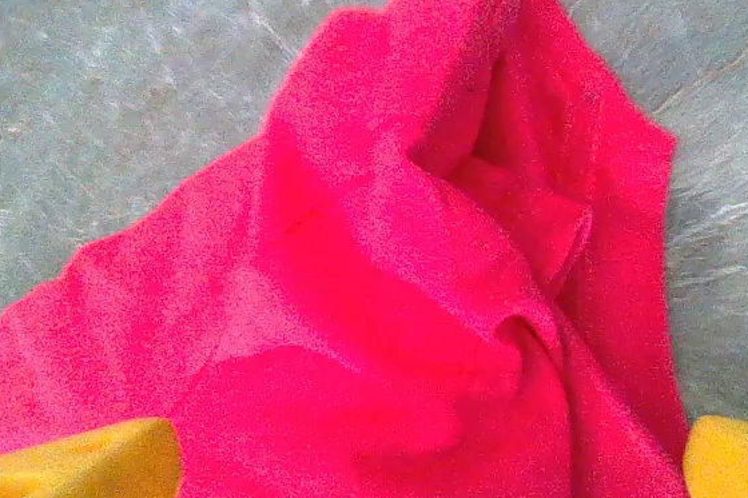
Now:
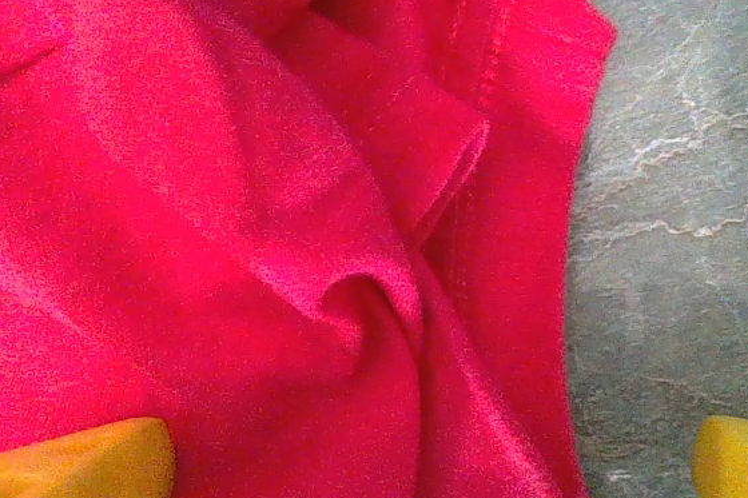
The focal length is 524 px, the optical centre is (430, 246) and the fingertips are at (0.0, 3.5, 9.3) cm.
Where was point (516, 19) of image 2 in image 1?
[604, 141]
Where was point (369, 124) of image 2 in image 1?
[514, 221]
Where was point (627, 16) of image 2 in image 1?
[688, 123]
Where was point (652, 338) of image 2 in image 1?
[745, 357]
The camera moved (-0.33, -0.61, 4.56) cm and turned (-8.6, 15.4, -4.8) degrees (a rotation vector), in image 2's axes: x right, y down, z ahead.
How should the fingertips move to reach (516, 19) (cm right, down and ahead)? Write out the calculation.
Same point in image 1: (604, 141)
Lens distortion: small
Corrected for the turn = (604, 141) rotated by (8.6, -15.4, 4.8) degrees = (472, 73)
Disparity in y = 73 - 19 = 54 px
Pixels from centre = 73 - 246 = -173 px
Depth = (focal length * move down - pixels from centre * move ahead) / disparity = (524 * (-0.61) - (-173) * 4.56) / 54 = (-319.64 - (-788.88)) / 54 = 469.24 / 54 = 8.7 cm
Right of the camera = (x - centre x) * depth / focal length = (516 - 430) * 8.7 / 524 = 1.4 cm
Down from the camera = (y - centre y) * depth / focal length = (19 - 246) * 8.7 / 524 = -3.8 cm
Offset = (right, down, depth) - fingertips = (1.4, -3.8, 8.7) - (0.0, 3.5, 9.3) = (1.4, -7.3, -0.6) cm
Would closing now pinch that exact spot? no
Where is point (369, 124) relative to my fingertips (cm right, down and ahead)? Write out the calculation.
Same point in image 1: (514, 221)
Lens distortion: small
Corrected for the turn = (514, 221) rotated by (8.6, -15.4, 4.8) degrees = (378, 142)
Disparity in y = 142 - 124 = 18 px
Pixels from centre = 142 - 246 = -104 px
Depth = (focal length * move down - pixels from centre * move ahead) / disparity = (524 * (-0.61) - (-104) * 4.56) / 18 = (-319.64 - (-474.24)) / 18 = 154.6 / 18 = 8.6 cm
Right of the camera = (x - centre x) * depth / focal length = (369 - 430) * 8.6 / 524 = -1.0 cm
Down from the camera = (y - centre y) * depth / focal length = (124 - 246) * 8.6 / 524 = -2.0 cm
Offset = (right, down, depth) - fingertips = (-1.0, -2.0, 8.6) - (0.0, 3.5, 9.3) = (-1.0, -5.5, -0.7) cm
Would closing now pinch that exact spot? no
